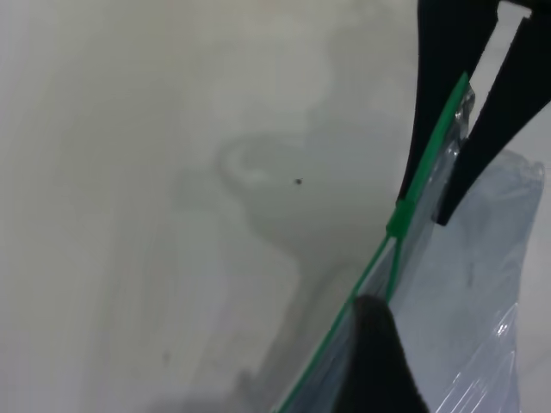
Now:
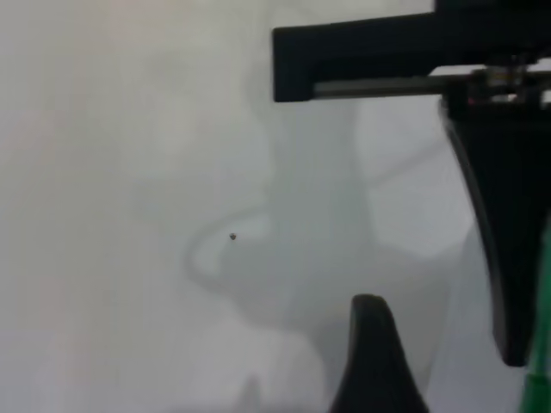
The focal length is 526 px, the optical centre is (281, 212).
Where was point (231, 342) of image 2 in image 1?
[285, 276]
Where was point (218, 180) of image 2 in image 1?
[291, 128]
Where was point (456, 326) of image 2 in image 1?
[500, 299]
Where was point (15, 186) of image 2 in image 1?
[106, 105]
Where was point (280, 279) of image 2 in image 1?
[337, 227]
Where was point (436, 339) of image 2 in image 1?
[479, 307]
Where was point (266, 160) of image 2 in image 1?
[338, 117]
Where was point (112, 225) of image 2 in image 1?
[189, 154]
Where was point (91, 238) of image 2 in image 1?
[170, 162]
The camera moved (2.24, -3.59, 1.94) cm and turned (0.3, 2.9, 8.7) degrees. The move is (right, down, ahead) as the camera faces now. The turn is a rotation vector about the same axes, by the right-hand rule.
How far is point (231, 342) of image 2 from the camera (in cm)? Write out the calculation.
Same point in image 1: (285, 276)
Lens distortion: small
Without the rotation = (285, 276) rotated by (-0.3, -2.9, -8.7) degrees = (268, 279)
Disparity in y = 279 − 342 = -63 px
Pixels from centre = 279 − 212 = 67 px
Depth = (focal length × move down − pixels from centre × move ahead) ÷ disparity = (526 × (-3.59) − 67 × 1.94) ÷ (-63) = (-1888.34 − 129.98) ÷ (-63) = -2018.32 ÷ (-63) = 32.0 cm
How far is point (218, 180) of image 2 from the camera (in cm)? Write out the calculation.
Same point in image 1: (291, 128)
Lens distortion: small
Without the rotation = (291, 128) rotated by (-0.3, -2.9, -8.7) degrees = (252, 132)
Disparity in y = 132 − 180 = -48 px
Pixels from centre = 132 − 212 = -80 px
Depth = (focal length × move down − pixels from centre × move ahead) ÷ disparity = (526 × (-3.59) − (-80) × 1.94) ÷ (-48) = (-1888.34 − (-155.2)) ÷ (-48) = -1733.14 ÷ (-48) = 36.1 cm
